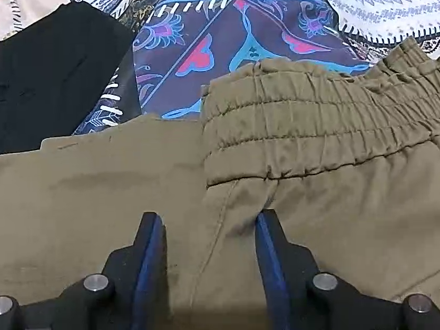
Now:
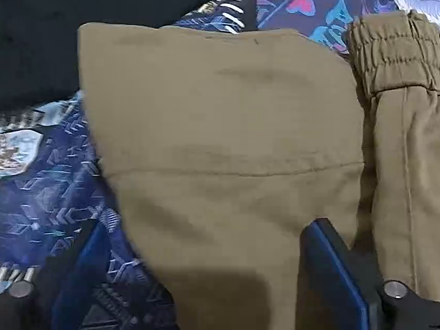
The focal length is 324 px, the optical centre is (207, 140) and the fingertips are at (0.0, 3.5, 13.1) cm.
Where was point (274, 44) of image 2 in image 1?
[110, 143]
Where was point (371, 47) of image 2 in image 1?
[210, 127]
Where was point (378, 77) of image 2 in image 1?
[210, 167]
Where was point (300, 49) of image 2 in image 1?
[143, 139]
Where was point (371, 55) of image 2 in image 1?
[209, 137]
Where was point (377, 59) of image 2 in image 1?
[213, 142]
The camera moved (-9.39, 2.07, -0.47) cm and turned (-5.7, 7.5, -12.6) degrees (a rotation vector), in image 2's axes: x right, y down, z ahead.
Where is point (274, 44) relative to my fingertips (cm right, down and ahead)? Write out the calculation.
Match in image 1: (110, 143)
Lens distortion: small
Corrected for the turn = (110, 143) rotated by (5.7, -7.5, 12.6) degrees = (66, 83)
Disparity in x = 66 − 274 = -208 px
Pixels from centre = 66 − 207 = -141 px
Depth = (focal length × move right − pixels from centre × move ahead) ÷ disparity = (324 × (-9.39) − (-141) × (-0.47)) ÷ (-208) = (-3042.36 − 66.27) ÷ (-208) = -3108.63 ÷ (-208) = 14.9 cm
Right of the camera ≈ 3.3 cm
Down from the camera ≈ -4.7 cm
Offset = (right, down, depth) − fingertips = (3.3, -4.7, 14.9) − (0.0, 3.5, 13.1) = (3.3, -8.2, 1.8) cm
Between the fingers? no
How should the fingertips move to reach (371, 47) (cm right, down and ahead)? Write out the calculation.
Match in image 1: (210, 127)
Lens distortion: too large to triangulate
Depth by eye ≈ 14.3 cm
Right of the camera ≈ 8.2 cm
Down from the camera ≈ -4.7 cm
Offset = (right, down, depth) − fingertips = (8.2, -4.7, 14.3) − (0.0, 3.5, 13.1) = (8.2, -8.2, 1.2) cm
Between the fingers? no
